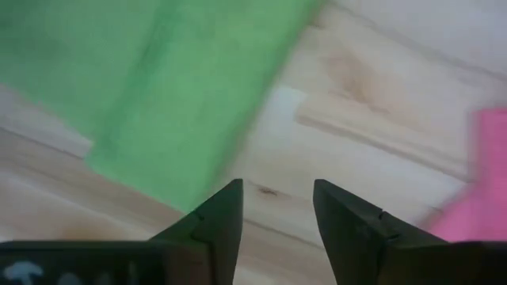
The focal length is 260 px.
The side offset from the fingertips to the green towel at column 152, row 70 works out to 3.2 inches to the left.
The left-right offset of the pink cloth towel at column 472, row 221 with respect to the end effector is 5.2 inches to the right.
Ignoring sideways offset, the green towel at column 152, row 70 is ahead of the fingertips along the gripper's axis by 3.6 inches.
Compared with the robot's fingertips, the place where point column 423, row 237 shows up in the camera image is lower.
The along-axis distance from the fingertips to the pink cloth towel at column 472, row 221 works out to 1.7 inches.
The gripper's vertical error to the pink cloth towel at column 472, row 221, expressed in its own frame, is 2.0 inches down.
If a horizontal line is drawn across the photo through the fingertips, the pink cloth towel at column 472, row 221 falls below it.
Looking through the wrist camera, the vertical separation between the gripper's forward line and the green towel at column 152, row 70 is 1.6 inches up.
